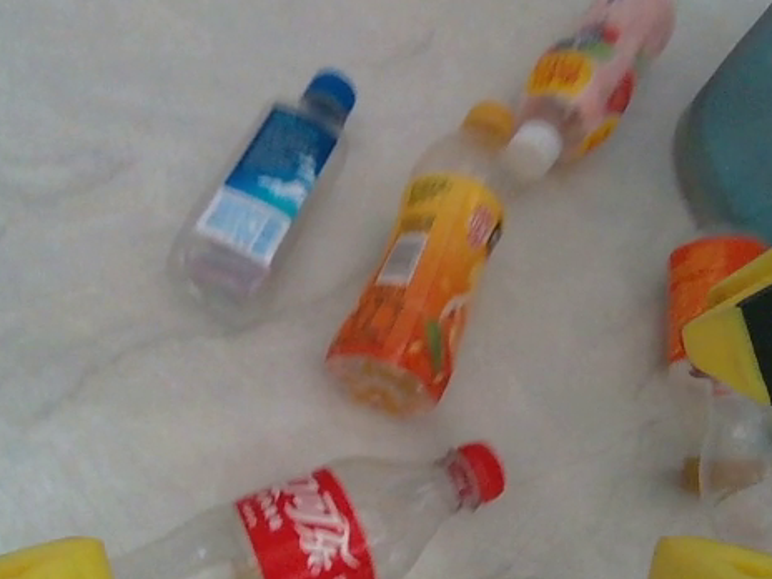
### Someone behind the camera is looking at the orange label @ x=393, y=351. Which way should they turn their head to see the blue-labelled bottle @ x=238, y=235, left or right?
Left

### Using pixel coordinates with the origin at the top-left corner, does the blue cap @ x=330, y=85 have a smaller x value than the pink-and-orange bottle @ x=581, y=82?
Yes

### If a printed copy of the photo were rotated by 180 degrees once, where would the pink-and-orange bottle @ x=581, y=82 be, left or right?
Left

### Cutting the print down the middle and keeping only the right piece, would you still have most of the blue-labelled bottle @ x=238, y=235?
No

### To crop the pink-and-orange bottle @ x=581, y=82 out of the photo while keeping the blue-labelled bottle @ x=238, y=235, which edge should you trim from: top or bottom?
Top

